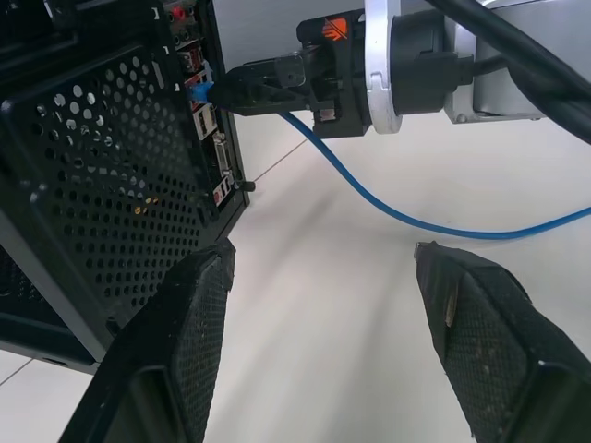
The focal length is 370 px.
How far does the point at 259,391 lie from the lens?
204mm

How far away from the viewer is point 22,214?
0.134 metres

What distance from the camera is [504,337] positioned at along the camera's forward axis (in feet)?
0.201

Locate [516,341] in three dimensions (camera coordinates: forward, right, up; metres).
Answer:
(0.059, 0.036, -0.020)

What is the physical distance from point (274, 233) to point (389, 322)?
0.397 feet

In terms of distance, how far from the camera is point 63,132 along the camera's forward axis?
0.149 metres

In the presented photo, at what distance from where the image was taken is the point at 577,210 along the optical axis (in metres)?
0.290

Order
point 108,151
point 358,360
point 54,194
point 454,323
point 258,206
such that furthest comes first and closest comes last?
1. point 258,206
2. point 358,360
3. point 108,151
4. point 54,194
5. point 454,323

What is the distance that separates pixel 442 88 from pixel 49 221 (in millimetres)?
174

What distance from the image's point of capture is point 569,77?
97 mm

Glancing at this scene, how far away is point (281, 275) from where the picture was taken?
27.0 cm

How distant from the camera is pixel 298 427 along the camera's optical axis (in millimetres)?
188

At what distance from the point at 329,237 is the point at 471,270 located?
0.222m

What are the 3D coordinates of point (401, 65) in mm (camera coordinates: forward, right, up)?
(156, 45, 69)

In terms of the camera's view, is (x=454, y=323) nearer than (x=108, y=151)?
Yes

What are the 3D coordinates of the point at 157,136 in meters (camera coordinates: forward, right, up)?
(0.207, -0.080, 0.050)

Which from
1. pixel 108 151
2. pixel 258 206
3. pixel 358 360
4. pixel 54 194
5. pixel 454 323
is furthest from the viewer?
pixel 258 206

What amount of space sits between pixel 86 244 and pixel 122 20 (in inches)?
4.36

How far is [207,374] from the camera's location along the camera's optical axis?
0.077 metres

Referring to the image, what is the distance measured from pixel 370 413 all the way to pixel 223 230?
0.573 feet

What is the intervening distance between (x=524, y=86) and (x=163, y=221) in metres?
0.192

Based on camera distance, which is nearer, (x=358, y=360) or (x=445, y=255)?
(x=445, y=255)
